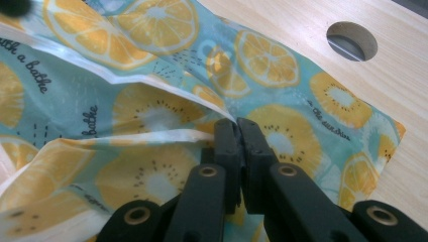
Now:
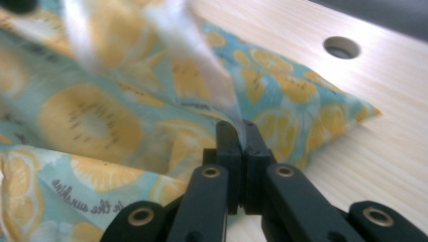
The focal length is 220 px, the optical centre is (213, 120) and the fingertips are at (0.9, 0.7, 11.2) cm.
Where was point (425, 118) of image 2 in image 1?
out of view
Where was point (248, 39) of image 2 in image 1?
[226, 17]
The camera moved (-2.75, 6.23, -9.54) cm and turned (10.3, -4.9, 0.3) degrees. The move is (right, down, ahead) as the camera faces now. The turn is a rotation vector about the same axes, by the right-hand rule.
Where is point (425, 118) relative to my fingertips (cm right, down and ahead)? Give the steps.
Match in image 1: out of view, so can't triangulate
Estimated depth ≈ 24.4 cm
Right of the camera ≈ 23.7 cm
Down from the camera ≈ -0.3 cm
From the fingertips = (right, down, depth) - fingertips = (23.7, -0.3, 24.4) - (0.9, 0.7, 11.2) = (22.8, -1.0, 13.2) cm
Between the fingers? no
